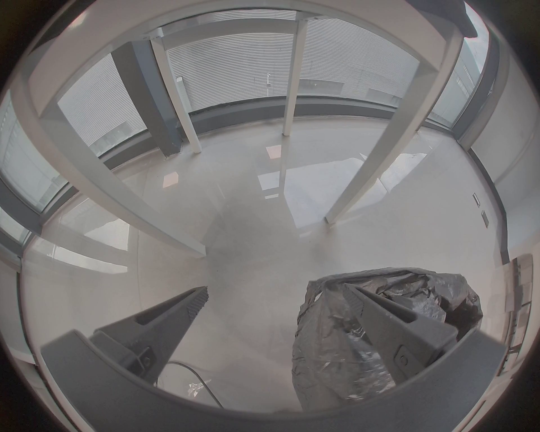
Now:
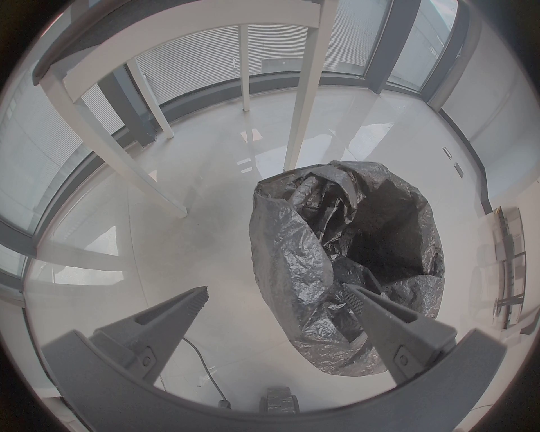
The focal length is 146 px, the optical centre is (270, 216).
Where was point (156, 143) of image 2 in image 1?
[180, 155]
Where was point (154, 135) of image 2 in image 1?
[180, 146]
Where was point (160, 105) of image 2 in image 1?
[190, 113]
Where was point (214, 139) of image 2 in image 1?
[247, 165]
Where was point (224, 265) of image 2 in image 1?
[242, 324]
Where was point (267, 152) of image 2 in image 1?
[307, 191]
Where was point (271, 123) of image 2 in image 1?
[313, 155]
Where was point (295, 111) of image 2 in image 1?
[365, 163]
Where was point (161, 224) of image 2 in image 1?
[173, 258]
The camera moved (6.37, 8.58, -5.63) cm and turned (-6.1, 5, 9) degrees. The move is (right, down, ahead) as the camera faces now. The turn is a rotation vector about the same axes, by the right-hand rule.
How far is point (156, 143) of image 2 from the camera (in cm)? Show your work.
In image 1: (180, 155)
Lens distortion: too large to triangulate
Depth by eye ≈ 46.5 cm
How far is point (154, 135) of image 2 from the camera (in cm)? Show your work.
In image 1: (180, 146)
Lens distortion: too large to triangulate
Depth by eye ≈ 46.9 cm
